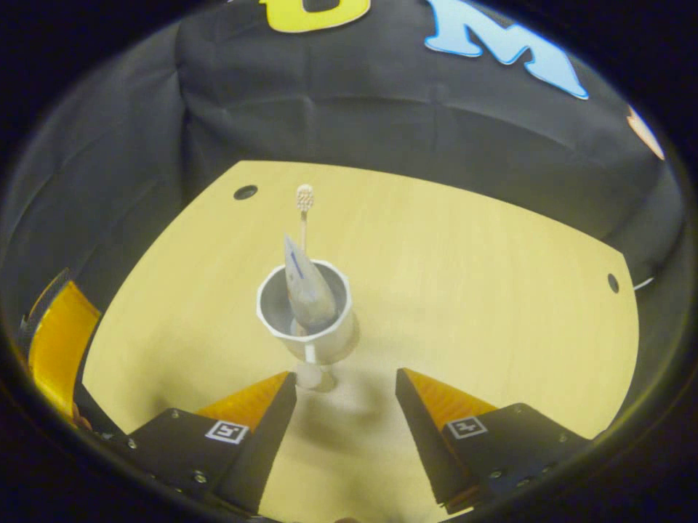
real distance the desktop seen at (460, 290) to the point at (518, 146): 15.3 inches
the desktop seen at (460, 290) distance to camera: 11.6 inches
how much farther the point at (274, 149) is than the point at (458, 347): 14.3 inches
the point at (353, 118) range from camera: 18.6 inches
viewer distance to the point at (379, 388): 8.7 inches
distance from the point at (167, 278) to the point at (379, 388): 15.0 inches
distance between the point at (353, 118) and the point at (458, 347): 22.7 inches
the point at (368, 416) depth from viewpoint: 7.9 inches
